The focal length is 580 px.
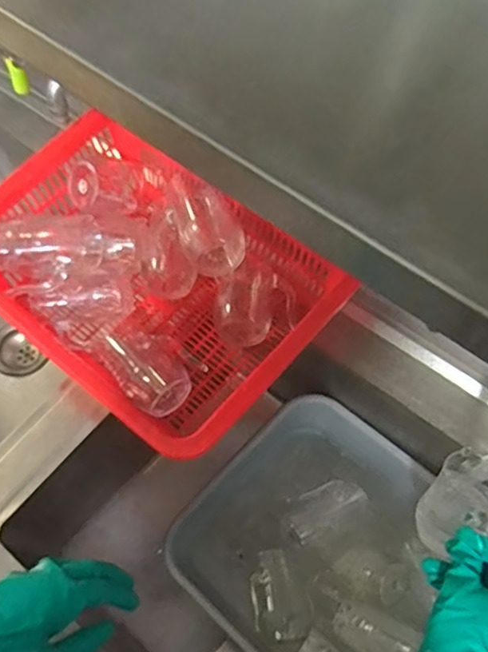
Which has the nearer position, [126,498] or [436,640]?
[436,640]

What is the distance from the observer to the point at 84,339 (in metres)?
0.719

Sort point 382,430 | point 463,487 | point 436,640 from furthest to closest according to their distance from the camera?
1. point 382,430
2. point 463,487
3. point 436,640

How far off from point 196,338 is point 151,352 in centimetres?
8.8

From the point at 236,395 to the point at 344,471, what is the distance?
361 millimetres

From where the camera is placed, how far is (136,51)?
34.0 centimetres

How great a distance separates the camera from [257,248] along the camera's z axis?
0.746 metres

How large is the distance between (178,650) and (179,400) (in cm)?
39.7

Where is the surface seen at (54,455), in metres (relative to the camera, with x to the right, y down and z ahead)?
(-0.224, 0.154, 0.650)

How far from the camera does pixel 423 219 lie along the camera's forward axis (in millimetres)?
283

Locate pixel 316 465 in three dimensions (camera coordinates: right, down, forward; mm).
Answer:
(105, 210, 847)

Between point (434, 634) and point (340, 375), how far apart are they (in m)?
0.371

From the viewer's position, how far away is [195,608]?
0.789m

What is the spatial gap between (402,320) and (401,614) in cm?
38.0

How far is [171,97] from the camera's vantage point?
32.3cm

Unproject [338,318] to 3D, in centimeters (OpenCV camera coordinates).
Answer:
(11.2, -0.5, 72.5)

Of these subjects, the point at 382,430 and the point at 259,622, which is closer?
the point at 259,622

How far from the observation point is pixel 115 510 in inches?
33.56

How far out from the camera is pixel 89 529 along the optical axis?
83.1 cm

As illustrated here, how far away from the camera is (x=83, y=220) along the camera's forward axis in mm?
670

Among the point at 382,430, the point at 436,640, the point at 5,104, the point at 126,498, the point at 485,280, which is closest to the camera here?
the point at 485,280

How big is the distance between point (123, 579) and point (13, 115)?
783 mm

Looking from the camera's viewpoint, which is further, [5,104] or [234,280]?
[5,104]
